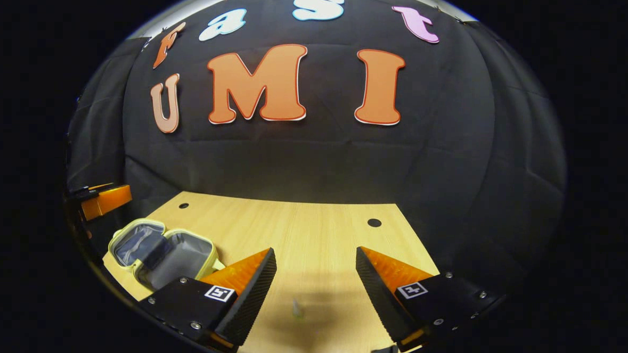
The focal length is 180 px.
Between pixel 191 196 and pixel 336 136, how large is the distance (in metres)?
0.793

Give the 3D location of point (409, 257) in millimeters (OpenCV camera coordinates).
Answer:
(281, 269, 396)

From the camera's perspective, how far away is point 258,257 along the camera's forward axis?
12.7 cm

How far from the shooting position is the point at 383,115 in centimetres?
50.5

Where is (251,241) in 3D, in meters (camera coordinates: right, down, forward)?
(-0.198, 0.235, 0.486)

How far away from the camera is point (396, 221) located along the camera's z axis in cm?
57.8

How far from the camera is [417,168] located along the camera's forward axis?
601 mm

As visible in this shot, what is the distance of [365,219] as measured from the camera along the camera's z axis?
60.3 cm

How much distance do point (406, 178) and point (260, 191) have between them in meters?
0.613

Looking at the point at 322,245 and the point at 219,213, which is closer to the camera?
the point at 322,245

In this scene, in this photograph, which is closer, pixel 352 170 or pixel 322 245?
pixel 322 245

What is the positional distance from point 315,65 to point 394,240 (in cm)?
67.7

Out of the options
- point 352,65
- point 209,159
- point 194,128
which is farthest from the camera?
point 209,159

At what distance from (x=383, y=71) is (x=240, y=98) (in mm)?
487

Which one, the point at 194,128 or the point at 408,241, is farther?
the point at 194,128

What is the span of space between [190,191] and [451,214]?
124.4cm

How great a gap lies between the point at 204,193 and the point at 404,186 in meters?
0.932

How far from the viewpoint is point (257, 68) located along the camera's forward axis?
1.420 ft

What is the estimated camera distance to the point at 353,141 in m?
0.565

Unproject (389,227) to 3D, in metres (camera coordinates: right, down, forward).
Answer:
(0.268, 0.205, 0.545)

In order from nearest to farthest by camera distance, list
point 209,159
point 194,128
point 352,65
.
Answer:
point 352,65
point 194,128
point 209,159

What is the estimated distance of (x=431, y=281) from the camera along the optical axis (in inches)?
2.54

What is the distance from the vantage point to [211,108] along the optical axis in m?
0.514
